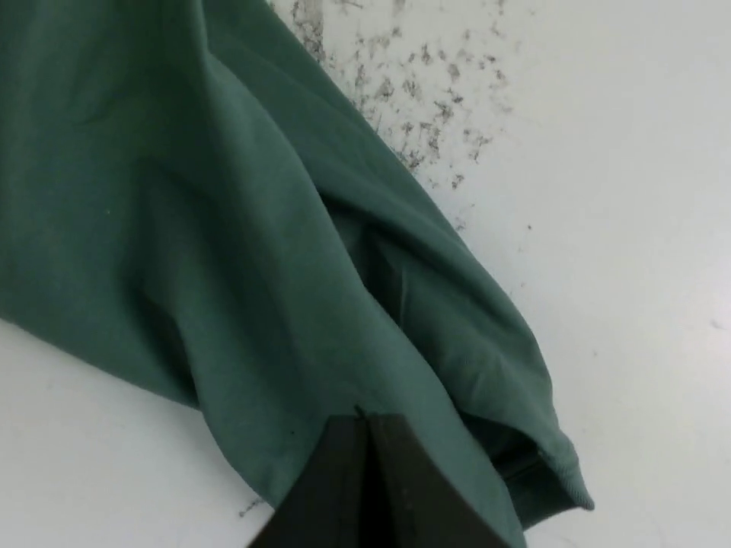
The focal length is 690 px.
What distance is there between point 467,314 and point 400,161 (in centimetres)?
6.9

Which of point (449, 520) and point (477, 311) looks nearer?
point (449, 520)

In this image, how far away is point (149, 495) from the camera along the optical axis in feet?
0.991

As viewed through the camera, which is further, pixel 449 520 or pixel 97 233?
pixel 97 233

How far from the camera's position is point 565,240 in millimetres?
301

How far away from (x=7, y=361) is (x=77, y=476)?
0.060 meters

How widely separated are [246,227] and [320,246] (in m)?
0.031

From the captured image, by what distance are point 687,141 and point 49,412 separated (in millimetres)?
300

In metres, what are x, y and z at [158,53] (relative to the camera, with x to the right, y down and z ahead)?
(-0.086, -0.092, 0.288)

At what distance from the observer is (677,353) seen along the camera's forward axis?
0.303 m

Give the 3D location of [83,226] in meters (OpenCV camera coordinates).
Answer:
(-0.119, -0.020, 0.289)

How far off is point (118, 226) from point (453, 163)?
145 mm

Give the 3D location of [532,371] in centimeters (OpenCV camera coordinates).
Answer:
(7.0, 4.1, 29.3)

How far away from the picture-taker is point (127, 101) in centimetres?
29.1

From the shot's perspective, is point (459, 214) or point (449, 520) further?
point (459, 214)

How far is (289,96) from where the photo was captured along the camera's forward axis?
0.936ft

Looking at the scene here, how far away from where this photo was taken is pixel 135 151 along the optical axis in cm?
29.2

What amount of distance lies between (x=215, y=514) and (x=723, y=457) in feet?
0.731

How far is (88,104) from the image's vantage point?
11.37 inches

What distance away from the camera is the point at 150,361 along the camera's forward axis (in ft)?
0.951

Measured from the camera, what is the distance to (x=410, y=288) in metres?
0.285
